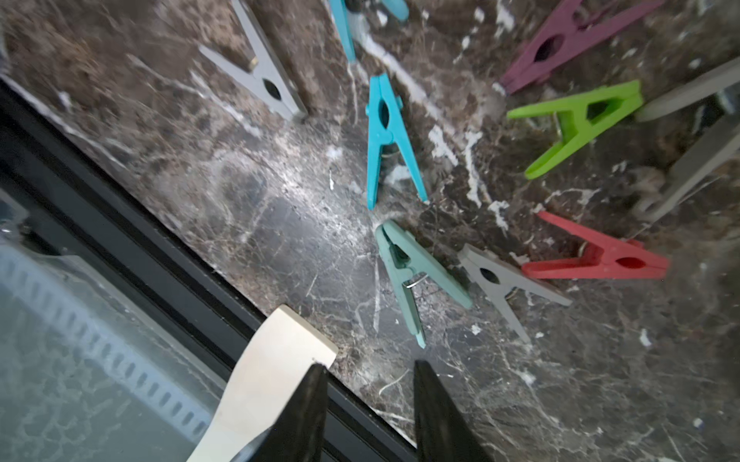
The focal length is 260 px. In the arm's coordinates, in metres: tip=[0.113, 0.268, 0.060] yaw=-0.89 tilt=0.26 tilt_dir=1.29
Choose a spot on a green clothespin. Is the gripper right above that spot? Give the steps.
Green clothespin: at (587, 112)
Spot straight below the gripper: (385, 297)
Offset right in the picture ≈ 0.086 m
Offset up in the picture ≈ 0.091 m
Picture right, in the arm's axes = (cos(yaw), sin(yaw)) = (cos(-0.89), sin(-0.89)) = (0.629, -0.777)
Picture up, in the arm's axes = (-sin(yaw), cos(yaw)) = (0.777, 0.629)
Move = offset right × picture right + offset up × picture up = 0.086 × (0.629, -0.777) + 0.091 × (0.777, 0.629) = (0.125, -0.010) m
Target = tip + move = (0.113, 0.268) + (0.125, -0.010) = (0.238, 0.258) m
Length of the move = √(0.125² + (-0.010)²) = 0.125 m
Lined up (within 0.02 m)? 0.125 ≥ 0.02, so no
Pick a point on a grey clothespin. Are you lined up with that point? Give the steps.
Grey clothespin: at (497, 276)
Spot straight below the gripper: (385, 297)
Offset right in the picture ≈ 0.055 m
Offset up in the picture ≈ 0.022 m
Picture right, in the arm's axes = (cos(yaw), sin(yaw)) = (cos(-0.89), sin(-0.89)) = (0.629, -0.777)
Picture up, in the arm's axes = (-sin(yaw), cos(yaw)) = (0.777, 0.629)
Move = offset right × picture right + offset up × picture up = 0.055 × (0.629, -0.777) + 0.022 × (0.777, 0.629) = (0.052, -0.029) m
Target = tip + move = (0.113, 0.268) + (0.052, -0.029) = (0.165, 0.239) m
Length of the move = √(0.052² + (-0.029)²) = 0.060 m
Lined up (within 0.02 m)? 0.060 ≥ 0.02, so no
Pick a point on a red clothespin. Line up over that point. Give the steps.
Red clothespin: at (613, 258)
Spot straight below the gripper: (385, 297)
Offset right in the picture ≈ 0.102 m
Offset up in the picture ≈ 0.033 m
Picture right, in the arm's axes = (cos(yaw), sin(yaw)) = (cos(-0.89), sin(-0.89)) = (0.629, -0.777)
Picture up, in the arm's axes = (-sin(yaw), cos(yaw)) = (0.777, 0.629)
Move = offset right × picture right + offset up × picture up = 0.102 × (0.629, -0.777) + 0.033 × (0.777, 0.629) = (0.090, -0.058) m
Target = tip + move = (0.113, 0.268) + (0.090, -0.058) = (0.203, 0.210) m
Length of the move = √(0.090² + (-0.058)²) = 0.107 m
Already lined up (within 0.02 m)? 0.107 ≥ 0.02, so no
